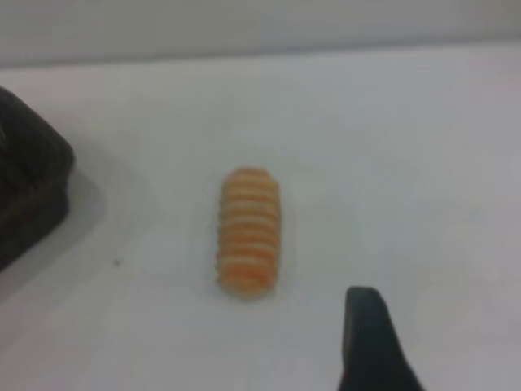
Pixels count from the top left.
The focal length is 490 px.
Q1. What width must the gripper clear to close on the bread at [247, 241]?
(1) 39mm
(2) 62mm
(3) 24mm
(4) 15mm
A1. 2

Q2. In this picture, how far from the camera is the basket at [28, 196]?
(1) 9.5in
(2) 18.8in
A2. 2

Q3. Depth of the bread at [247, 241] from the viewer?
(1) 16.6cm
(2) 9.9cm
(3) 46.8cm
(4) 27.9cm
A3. 3

